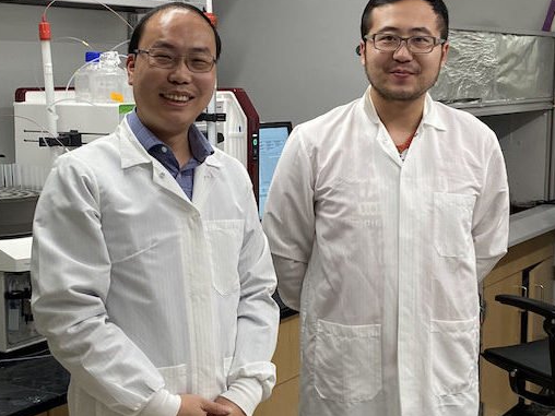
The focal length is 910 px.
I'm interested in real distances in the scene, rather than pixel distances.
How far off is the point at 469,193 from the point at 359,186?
26 cm

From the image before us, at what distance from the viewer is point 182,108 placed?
1581 mm

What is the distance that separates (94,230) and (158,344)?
22 centimetres

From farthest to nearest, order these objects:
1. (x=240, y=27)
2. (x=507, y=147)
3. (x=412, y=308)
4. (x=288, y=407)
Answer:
(x=507, y=147) > (x=240, y=27) > (x=288, y=407) > (x=412, y=308)

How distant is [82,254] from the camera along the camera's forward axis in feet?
4.83

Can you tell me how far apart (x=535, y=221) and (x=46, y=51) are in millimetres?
2365

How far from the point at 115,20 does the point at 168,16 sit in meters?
1.48

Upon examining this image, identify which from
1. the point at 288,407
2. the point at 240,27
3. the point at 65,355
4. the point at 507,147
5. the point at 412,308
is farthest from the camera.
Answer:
the point at 507,147

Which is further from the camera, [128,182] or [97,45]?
[97,45]

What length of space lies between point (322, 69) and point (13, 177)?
1267 mm

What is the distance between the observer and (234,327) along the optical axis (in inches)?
65.0

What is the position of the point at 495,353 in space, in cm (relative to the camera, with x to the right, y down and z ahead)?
(71, 47, 299)

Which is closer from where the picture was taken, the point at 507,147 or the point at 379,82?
the point at 379,82

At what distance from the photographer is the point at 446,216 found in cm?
206

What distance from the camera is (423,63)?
2000 mm

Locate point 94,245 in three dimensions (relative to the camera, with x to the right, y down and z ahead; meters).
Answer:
(-0.29, 0.06, 1.48)

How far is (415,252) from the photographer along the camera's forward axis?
80.0 inches

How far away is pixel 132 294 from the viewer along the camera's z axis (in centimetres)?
153

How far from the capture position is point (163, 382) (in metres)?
1.51

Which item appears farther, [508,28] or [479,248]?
[508,28]

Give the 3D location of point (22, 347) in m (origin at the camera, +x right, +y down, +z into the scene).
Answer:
(-0.56, 0.31, 2.02)

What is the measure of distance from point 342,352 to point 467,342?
29cm

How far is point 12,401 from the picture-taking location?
174 centimetres
